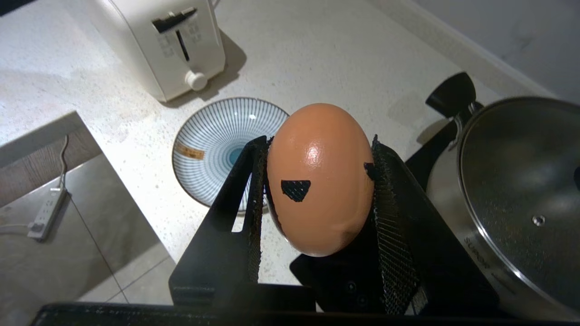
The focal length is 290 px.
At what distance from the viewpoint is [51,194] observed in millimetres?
1207

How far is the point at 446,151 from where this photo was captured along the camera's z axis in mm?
353

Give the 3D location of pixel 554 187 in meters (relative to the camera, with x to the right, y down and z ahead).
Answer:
(0.254, 0.023, 0.279)

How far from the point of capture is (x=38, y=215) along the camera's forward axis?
1126mm

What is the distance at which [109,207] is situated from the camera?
3.953 ft

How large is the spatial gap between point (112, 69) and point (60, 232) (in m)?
0.994

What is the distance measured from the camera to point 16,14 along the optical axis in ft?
1.766

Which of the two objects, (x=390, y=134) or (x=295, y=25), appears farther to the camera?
(x=295, y=25)

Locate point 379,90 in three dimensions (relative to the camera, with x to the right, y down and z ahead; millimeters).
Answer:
(154, -128, 512)

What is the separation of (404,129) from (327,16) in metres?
0.292

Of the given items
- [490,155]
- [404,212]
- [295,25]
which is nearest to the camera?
[404,212]

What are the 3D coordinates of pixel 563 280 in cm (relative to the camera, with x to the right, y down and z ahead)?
(23.3, 10.1, 24.9)

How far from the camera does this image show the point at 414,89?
0.519m

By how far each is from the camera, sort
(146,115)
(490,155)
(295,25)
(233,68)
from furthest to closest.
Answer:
1. (295,25)
2. (233,68)
3. (146,115)
4. (490,155)

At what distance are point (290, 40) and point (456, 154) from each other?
1.245 feet

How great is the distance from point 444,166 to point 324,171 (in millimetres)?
289

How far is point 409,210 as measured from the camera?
8.4 cm

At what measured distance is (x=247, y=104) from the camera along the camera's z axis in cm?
44.5

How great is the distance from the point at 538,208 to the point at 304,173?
29.1 centimetres

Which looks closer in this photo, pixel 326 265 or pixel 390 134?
pixel 326 265

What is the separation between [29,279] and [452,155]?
1.444 meters

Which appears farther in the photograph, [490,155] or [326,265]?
[326,265]

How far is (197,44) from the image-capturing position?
1.327 ft
